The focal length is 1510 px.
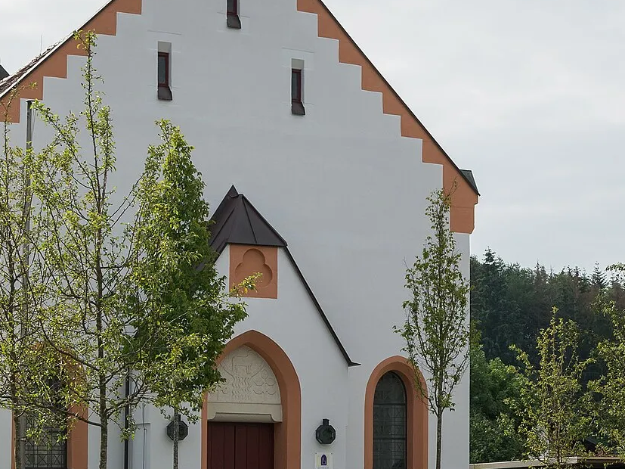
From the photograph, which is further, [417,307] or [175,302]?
[417,307]

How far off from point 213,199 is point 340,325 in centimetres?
351

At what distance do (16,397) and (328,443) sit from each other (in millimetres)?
12024

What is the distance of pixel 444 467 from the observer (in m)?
29.8

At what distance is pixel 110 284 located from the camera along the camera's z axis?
55.5ft

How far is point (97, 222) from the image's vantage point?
16.7m

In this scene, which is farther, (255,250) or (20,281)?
(255,250)

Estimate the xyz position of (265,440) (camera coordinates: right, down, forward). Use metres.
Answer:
(-0.87, 3.85, 28.39)

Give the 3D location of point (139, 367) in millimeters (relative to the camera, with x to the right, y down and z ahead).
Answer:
(-1860, 1430, 16462)

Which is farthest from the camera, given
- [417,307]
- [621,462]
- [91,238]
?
[621,462]

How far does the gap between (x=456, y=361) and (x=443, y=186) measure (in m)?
4.46

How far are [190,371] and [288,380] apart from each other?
1154 centimetres

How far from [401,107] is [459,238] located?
9.60ft

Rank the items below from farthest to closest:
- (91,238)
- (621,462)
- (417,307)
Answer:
(621,462) > (417,307) > (91,238)

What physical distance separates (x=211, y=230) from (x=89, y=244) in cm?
963

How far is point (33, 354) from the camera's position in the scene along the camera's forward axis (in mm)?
16798

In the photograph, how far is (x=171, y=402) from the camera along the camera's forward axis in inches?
691

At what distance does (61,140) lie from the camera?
17.3m

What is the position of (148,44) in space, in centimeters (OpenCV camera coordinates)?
(-307, -357, 2869)

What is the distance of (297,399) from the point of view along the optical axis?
27.9 meters

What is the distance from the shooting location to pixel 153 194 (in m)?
17.2

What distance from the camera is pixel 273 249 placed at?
27.7 m
